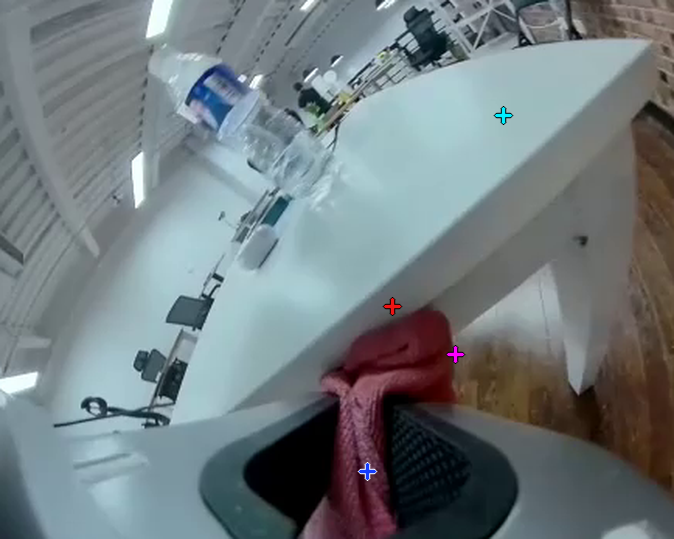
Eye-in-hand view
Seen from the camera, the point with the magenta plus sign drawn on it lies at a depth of 0.753 m.
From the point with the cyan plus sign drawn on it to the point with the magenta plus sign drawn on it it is 0.851 m.
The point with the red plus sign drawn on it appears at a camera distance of 0.101 m.
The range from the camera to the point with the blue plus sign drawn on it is 0.080 m.
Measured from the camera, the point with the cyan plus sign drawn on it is 0.081 m away.
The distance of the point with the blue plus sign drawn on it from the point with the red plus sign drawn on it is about 0.074 m.
